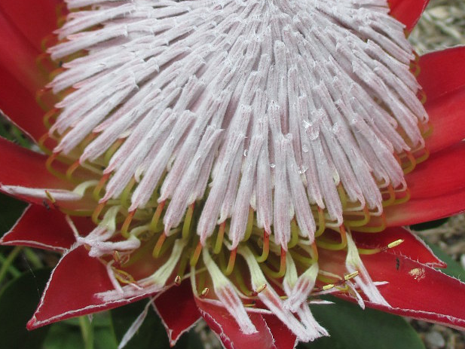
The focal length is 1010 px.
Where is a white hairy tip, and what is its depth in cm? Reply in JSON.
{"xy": [237, 82], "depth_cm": 25.6}
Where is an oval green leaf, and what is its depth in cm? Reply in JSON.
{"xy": [374, 346], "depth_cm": 27.2}
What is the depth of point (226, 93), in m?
0.26
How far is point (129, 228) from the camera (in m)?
0.26
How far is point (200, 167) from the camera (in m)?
0.25
